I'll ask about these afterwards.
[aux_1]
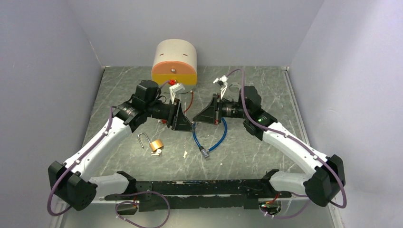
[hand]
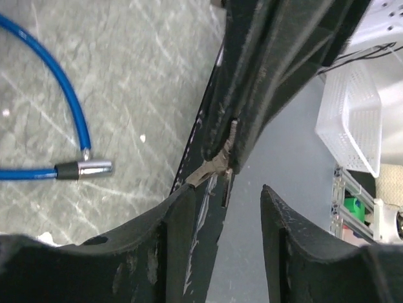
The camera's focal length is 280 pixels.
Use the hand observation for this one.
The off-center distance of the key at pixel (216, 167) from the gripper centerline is 0.4 cm left.
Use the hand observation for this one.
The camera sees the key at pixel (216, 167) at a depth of 12.6 cm.
